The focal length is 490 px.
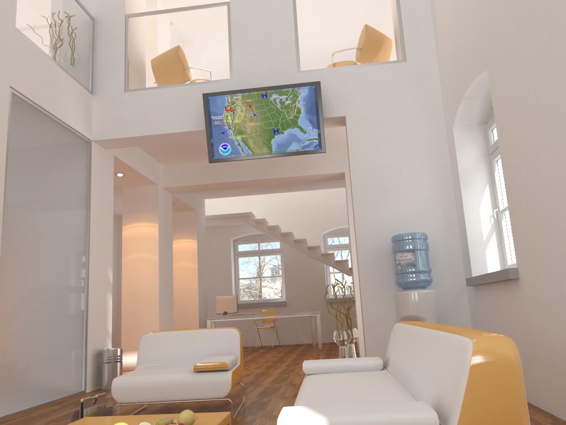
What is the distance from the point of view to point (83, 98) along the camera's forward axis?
598 centimetres

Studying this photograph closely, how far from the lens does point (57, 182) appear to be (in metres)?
5.32

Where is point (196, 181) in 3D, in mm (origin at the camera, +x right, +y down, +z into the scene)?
(-1492, -539, 8454)

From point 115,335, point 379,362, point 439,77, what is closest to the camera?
point 379,362

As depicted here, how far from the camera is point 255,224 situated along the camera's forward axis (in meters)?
11.6

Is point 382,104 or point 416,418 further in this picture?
point 382,104

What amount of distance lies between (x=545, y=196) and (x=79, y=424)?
10.7 ft

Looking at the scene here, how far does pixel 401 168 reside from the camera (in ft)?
18.3

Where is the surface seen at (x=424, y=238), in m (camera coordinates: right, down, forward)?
(1.45, 0.27, 5.03)

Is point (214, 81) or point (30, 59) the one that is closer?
point (30, 59)

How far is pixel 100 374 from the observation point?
5.74 m

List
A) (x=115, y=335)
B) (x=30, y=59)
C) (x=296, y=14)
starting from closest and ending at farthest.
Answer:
(x=30, y=59) → (x=296, y=14) → (x=115, y=335)

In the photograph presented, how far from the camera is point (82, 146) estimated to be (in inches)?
233

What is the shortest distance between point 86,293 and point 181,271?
15.0ft

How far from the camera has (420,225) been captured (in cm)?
544

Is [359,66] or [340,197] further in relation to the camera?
[340,197]

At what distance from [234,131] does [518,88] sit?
3225 millimetres

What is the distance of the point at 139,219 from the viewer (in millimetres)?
8237

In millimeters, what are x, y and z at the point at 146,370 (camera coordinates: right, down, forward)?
(-1138, 1313, 4079)

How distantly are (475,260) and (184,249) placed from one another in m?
6.71

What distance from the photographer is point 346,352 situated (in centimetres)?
530

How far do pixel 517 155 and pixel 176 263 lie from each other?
799cm

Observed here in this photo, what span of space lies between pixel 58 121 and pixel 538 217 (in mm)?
4801
